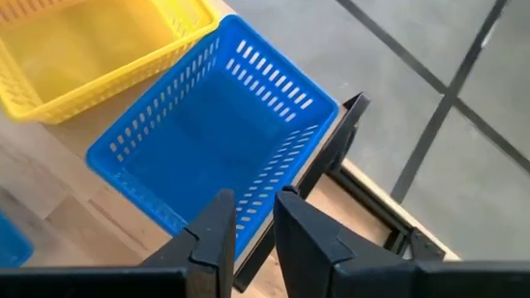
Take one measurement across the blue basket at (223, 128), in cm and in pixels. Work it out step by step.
Physical size ≈ 15.2 cm
Opposite edges: (150, 217), (287, 60)
Apparent size = √((287 − 150)² + (217 − 60)²) = 208 px
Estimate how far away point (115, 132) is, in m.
0.20
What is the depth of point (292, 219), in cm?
8.4
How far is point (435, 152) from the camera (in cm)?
170.8
